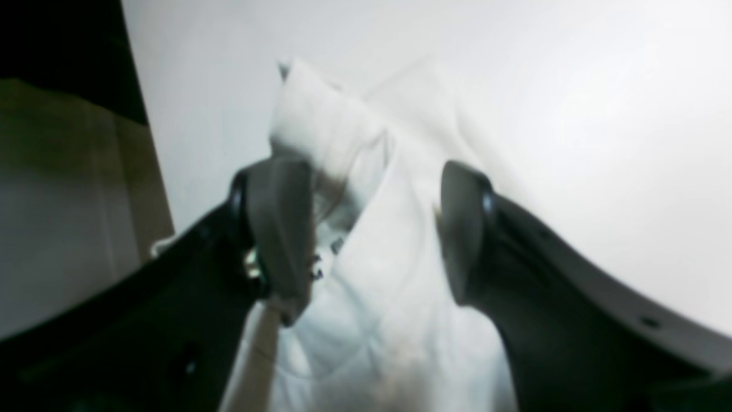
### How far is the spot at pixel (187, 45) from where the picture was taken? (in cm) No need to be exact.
22

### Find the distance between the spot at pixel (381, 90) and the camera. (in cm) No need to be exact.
16

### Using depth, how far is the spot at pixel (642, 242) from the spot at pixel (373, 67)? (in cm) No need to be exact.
13

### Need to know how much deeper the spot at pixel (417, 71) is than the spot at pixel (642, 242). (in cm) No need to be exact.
4

